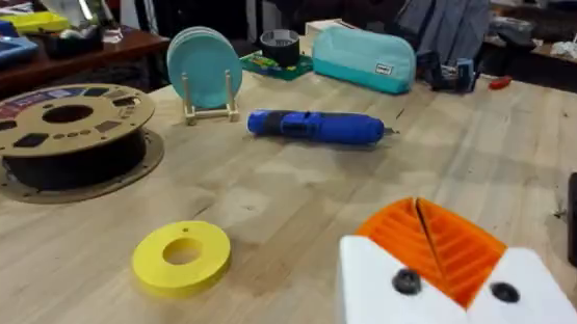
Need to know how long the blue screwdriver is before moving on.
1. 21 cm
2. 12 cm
1. 21 cm
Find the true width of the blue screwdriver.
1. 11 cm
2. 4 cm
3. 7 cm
2. 4 cm
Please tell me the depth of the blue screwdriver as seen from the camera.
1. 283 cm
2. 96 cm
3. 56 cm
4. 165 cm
3. 56 cm
